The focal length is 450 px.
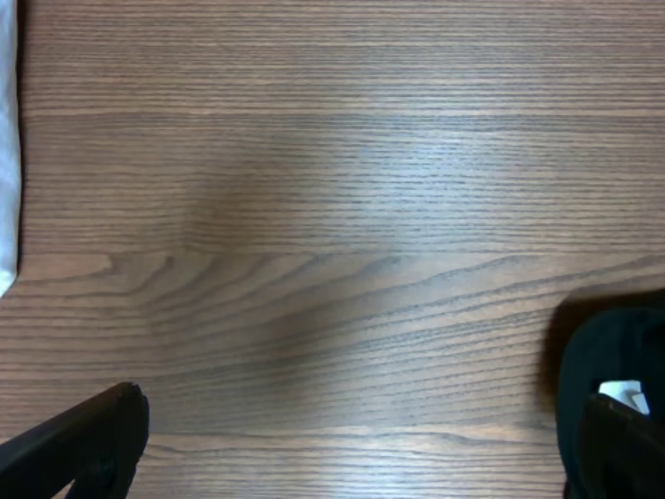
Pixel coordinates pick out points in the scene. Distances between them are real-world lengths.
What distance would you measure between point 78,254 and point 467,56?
0.280m

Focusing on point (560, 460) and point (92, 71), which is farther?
point (560, 460)

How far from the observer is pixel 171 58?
0.937 ft

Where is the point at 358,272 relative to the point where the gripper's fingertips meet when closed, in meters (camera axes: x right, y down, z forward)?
(0.011, -0.019, 0.203)

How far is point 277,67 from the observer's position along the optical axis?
0.936 feet

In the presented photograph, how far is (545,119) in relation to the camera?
28.6 centimetres

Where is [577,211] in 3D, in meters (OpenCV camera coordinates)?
(0.165, -0.026, 0.292)

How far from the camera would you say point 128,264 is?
0.981 feet

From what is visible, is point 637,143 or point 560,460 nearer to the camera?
point 637,143

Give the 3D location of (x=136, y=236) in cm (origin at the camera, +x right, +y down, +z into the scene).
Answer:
(-12.5, -0.8, 29.7)

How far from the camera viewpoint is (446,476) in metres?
0.313

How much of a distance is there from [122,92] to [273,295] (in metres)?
0.158

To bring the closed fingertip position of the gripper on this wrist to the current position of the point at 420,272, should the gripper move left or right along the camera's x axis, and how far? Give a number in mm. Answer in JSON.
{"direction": "right", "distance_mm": 53}

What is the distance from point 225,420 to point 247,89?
0.219 meters

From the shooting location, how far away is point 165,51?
285mm

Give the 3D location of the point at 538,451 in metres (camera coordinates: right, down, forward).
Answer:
(0.148, 0.145, 0.310)

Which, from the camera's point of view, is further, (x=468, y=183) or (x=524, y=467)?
(x=524, y=467)

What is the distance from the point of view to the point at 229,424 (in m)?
0.310

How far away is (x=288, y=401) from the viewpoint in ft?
1.010

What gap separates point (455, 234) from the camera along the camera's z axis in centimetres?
29.5

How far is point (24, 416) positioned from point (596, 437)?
0.349 m

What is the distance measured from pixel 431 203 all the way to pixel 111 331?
22.6cm

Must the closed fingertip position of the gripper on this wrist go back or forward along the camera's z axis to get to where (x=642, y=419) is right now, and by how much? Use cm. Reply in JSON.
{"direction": "back", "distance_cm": 2.1}

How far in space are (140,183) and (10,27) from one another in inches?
4.14

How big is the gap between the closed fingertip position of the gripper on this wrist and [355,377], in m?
0.218
